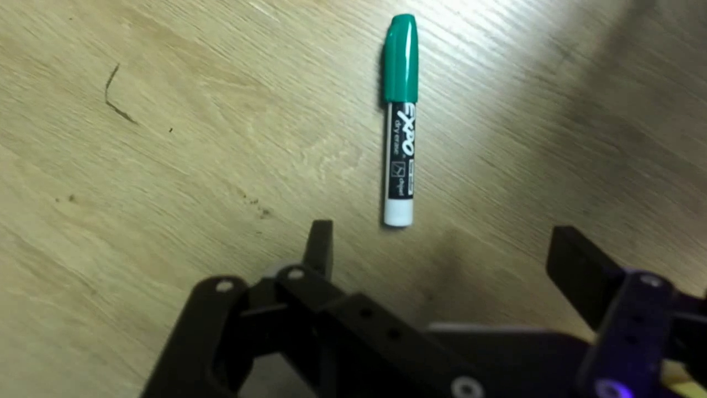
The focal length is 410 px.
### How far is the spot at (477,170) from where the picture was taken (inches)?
10.5 in

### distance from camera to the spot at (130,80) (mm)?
274 mm

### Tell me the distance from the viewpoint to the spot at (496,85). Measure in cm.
25.8 cm

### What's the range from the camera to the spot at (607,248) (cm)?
26.9 cm

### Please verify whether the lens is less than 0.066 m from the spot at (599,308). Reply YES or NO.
NO

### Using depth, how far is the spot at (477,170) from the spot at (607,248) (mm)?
101 mm

